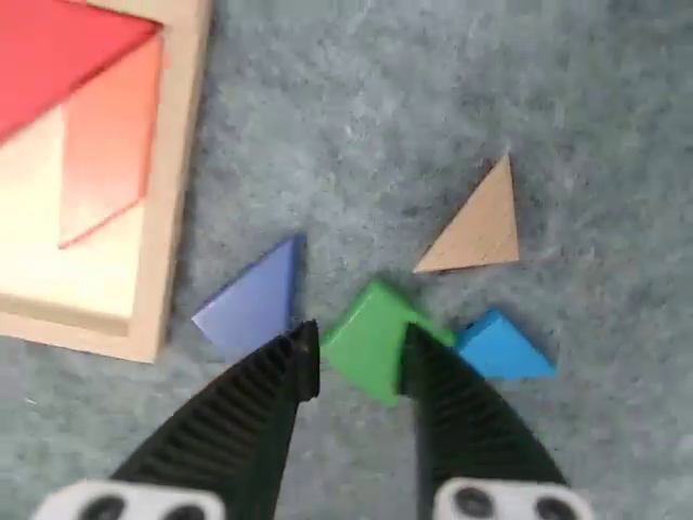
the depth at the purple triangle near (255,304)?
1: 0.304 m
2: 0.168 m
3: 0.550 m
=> 2
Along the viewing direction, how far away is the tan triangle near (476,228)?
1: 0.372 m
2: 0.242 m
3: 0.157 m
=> 3
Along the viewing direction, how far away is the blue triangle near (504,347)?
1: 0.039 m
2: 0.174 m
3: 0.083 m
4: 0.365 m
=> 2
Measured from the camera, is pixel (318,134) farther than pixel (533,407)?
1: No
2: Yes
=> 1
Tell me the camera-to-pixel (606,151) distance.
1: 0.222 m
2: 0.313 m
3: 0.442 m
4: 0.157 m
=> 4
